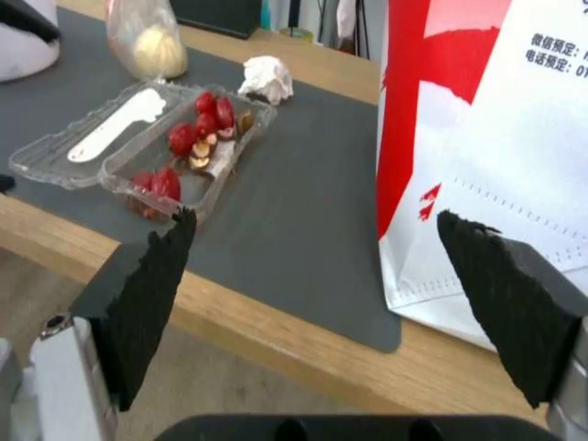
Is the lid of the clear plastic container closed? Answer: No, it is open.
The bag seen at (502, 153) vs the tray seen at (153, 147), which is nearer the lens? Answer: That would be the bag.
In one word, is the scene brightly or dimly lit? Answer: Brightly
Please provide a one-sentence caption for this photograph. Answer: A robotic gripper faces a desk holding an open plastic container of red fruit and a red and white paper bag.
